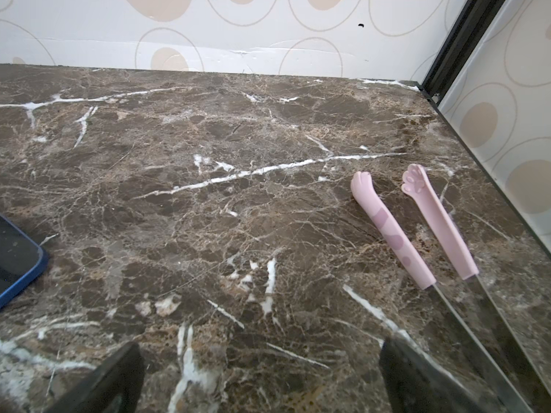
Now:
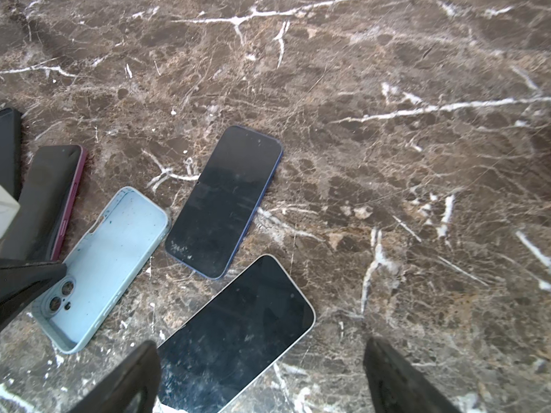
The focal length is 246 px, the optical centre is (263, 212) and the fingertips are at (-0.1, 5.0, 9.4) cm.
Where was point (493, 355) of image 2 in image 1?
out of view
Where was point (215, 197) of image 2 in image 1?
out of view
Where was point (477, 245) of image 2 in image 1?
[308, 314]
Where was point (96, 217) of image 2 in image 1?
out of view
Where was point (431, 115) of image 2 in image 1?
[244, 179]
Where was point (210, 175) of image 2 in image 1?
out of view
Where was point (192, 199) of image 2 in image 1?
out of view
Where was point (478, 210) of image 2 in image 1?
[302, 269]
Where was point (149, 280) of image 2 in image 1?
out of view
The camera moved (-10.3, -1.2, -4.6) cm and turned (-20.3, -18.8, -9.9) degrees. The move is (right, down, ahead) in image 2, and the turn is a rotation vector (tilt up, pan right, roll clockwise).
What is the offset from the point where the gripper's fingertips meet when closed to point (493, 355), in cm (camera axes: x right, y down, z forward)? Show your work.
Match in image 1: out of view, so can't triangulate
Depth by eye ≈ 18.4 cm
Right of the camera ≈ 17.3 cm
Down from the camera ≈ 10.1 cm
From the fingertips = (right, down, depth) - fingertips = (17.3, 10.1, 18.4) - (-0.1, 5.0, 9.4) = (17.4, 5.1, 9.0) cm
Would the fingertips close on that exact spot? no
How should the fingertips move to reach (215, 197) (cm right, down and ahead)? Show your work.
Match in image 1: out of view, so can't triangulate
Depth by eye ≈ 25.1 cm
Right of the camera = (x - centre x) · depth / focal length = (215 - 263) · 25.1 / 246 = -4.9 cm
Down from the camera = (y - centre y) · depth / focal length = (197 - 212) · 25.1 / 246 = -1.5 cm
From the fingertips = (right, down, depth) - fingertips = (-4.9, -1.5, 25.1) - (-0.1, 5.0, 9.4) = (-4.8, -6.5, 15.7) cm
Would the fingertips close on that exact spot? no
